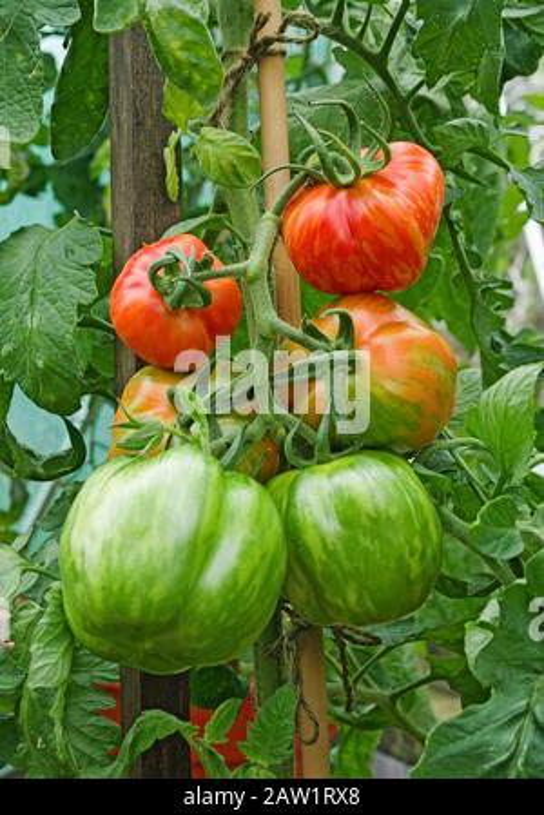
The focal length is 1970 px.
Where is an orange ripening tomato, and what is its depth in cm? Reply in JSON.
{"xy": [162, 409], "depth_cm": 78.5}
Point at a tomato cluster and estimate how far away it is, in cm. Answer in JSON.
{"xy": [307, 525], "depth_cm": 71.6}
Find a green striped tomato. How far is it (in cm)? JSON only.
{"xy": [171, 561], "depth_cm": 67.6}
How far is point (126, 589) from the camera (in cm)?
67.3
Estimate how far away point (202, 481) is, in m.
0.69
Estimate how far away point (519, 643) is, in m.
0.74
